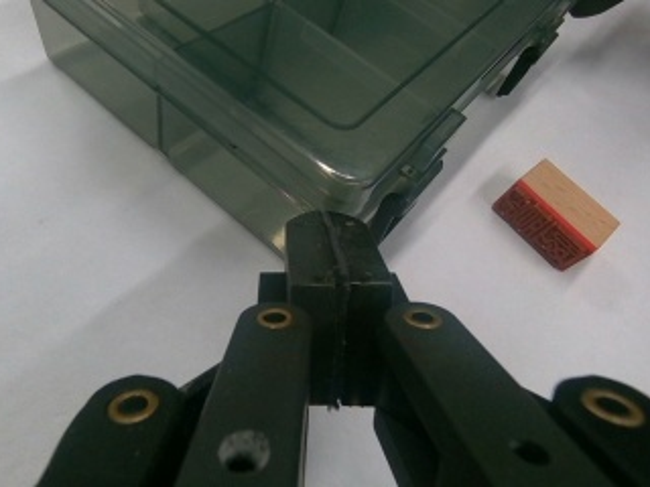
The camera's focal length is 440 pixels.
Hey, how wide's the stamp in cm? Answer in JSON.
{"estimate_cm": 3.4}
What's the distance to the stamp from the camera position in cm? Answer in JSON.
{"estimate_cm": 15.3}
